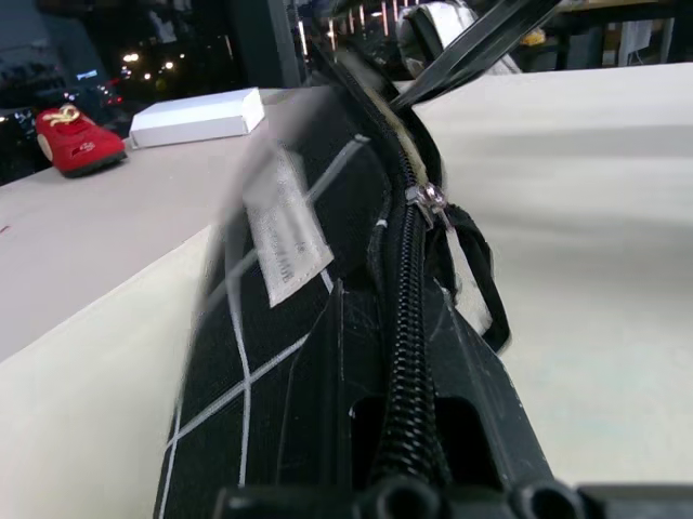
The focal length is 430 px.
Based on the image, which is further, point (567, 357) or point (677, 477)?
point (567, 357)

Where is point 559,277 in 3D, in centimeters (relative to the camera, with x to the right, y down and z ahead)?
(11.0, 1.0, 22.1)

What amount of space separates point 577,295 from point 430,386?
178 mm

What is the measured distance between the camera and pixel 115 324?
24.7 cm

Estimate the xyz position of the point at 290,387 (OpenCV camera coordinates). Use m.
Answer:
(-0.009, 0.021, 0.067)

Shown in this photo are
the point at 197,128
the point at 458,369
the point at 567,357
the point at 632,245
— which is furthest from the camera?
the point at 197,128

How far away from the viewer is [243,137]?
1.872ft

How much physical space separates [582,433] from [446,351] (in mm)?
117

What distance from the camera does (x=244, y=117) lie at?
1.910ft

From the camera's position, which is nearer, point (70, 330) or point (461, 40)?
point (461, 40)

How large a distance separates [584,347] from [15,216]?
1.737ft

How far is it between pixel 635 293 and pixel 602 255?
33 millimetres

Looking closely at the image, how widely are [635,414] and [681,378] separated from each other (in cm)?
2.8

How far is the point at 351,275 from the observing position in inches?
3.28

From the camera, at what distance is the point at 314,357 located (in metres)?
0.069

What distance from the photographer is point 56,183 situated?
52.6cm

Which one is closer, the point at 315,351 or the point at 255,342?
the point at 315,351

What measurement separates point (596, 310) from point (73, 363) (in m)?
0.266

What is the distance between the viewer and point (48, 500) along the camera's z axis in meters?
0.156

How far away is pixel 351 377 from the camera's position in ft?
0.208

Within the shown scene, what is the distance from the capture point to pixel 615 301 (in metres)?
0.201

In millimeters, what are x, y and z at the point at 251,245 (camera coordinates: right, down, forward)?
(-36, -5, 161)

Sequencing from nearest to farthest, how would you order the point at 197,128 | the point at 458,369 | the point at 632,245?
the point at 458,369
the point at 632,245
the point at 197,128
